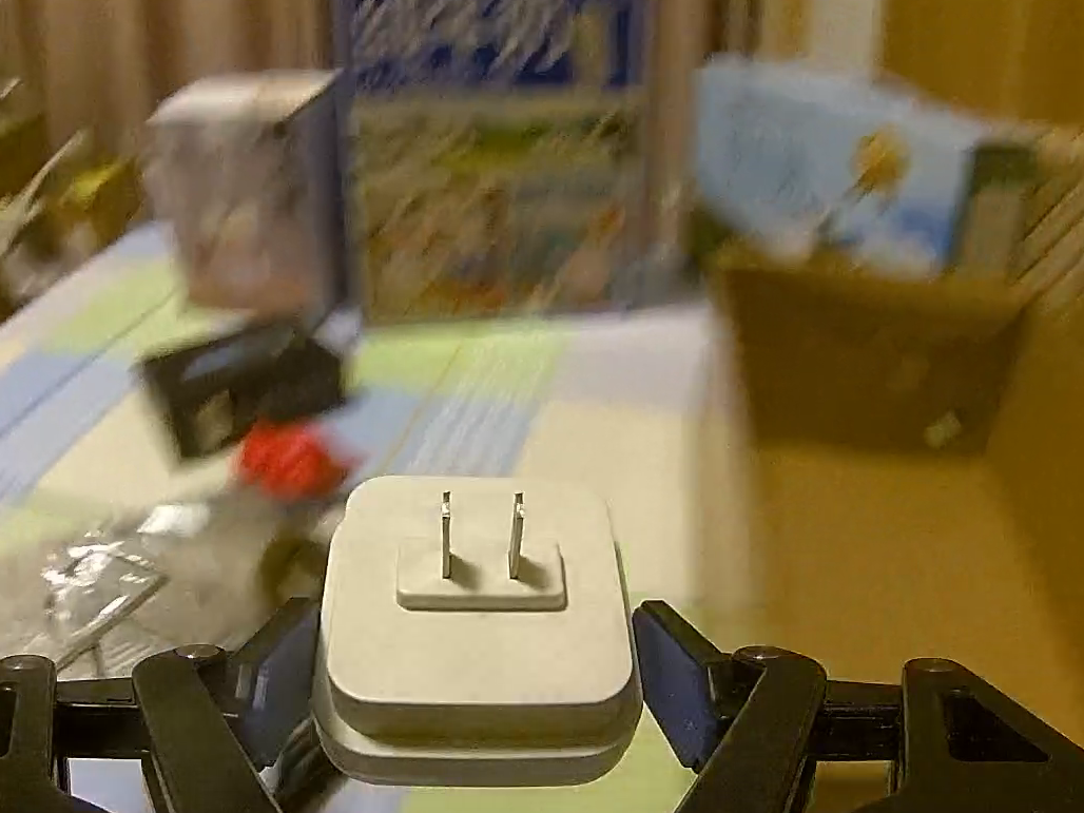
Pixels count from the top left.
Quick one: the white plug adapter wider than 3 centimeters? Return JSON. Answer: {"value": true}
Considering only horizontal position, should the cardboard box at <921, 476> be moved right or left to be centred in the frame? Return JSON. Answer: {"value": "left"}
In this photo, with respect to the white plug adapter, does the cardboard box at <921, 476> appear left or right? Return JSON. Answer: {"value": "right"}
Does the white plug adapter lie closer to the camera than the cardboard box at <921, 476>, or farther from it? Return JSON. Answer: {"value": "closer"}
